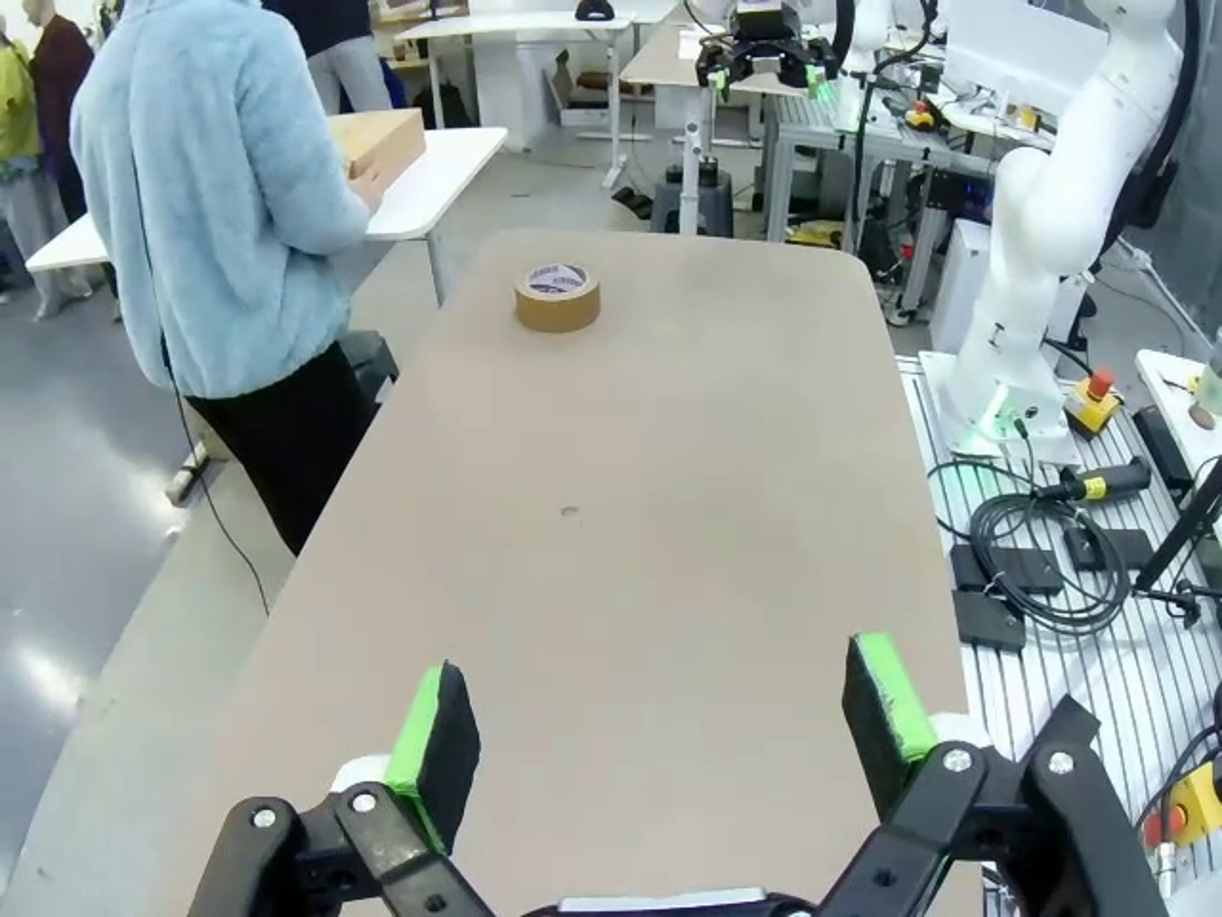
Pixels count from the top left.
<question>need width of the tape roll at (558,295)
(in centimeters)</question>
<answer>Approx. 10.5 centimeters</answer>
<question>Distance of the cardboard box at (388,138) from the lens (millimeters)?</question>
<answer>Approx. 1181 millimeters</answer>
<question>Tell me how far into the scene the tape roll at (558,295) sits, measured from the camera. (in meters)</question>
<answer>Approx. 0.819 meters</answer>
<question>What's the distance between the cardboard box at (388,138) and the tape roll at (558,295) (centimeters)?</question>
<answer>Approx. 69.2 centimeters</answer>
